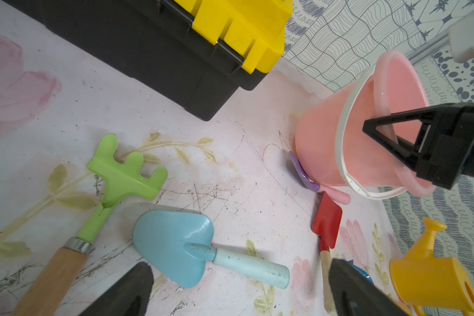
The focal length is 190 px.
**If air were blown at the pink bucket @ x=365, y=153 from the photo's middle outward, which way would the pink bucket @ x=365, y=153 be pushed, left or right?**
right

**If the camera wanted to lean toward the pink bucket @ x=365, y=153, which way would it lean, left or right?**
right

